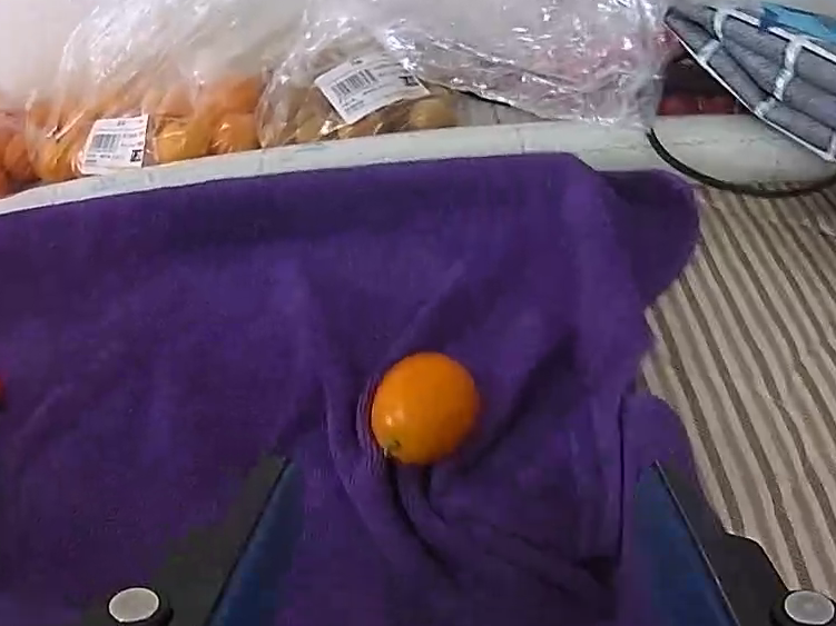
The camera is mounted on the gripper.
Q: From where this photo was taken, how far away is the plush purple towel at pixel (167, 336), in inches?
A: 10.5
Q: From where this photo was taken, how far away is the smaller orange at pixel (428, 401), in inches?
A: 8.0
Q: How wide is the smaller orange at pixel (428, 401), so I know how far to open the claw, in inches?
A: 1.4
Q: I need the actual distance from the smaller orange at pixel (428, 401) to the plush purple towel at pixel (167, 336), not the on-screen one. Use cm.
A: 13.1
